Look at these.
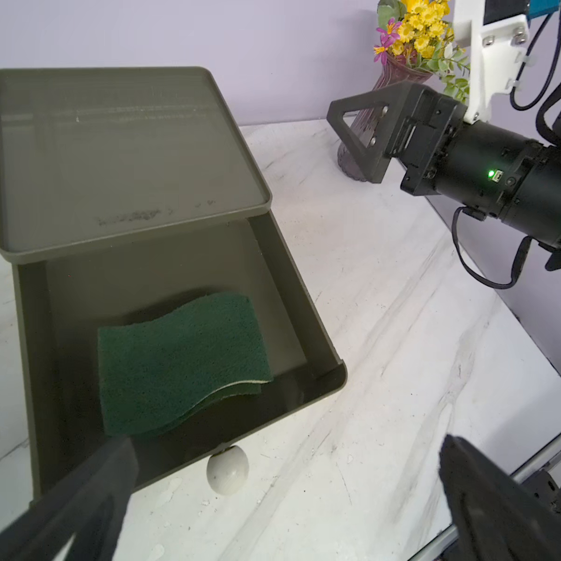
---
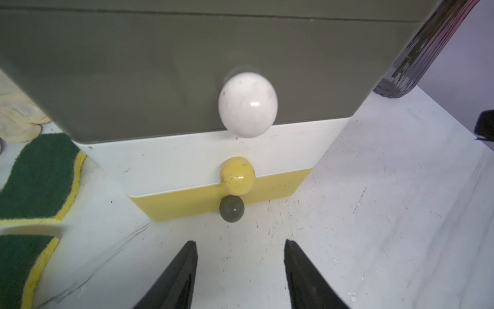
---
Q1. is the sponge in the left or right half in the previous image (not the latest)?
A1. left

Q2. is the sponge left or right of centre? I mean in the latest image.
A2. left

